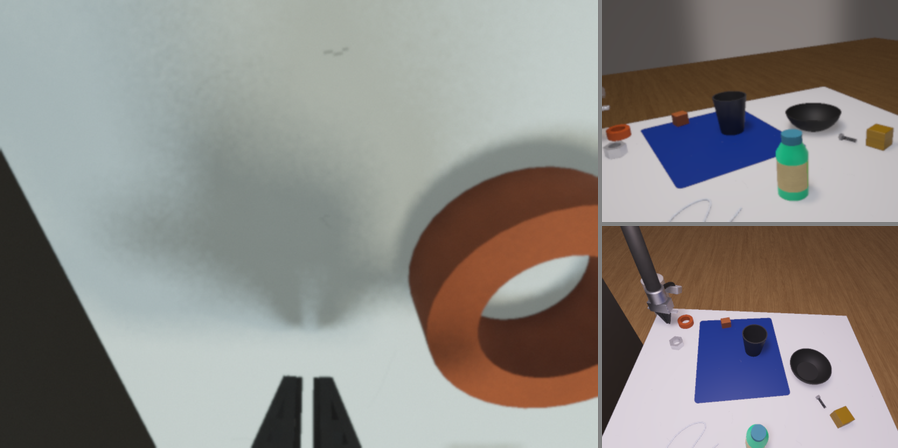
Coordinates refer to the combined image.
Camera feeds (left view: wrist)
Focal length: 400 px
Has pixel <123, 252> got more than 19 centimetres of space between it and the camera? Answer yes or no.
no
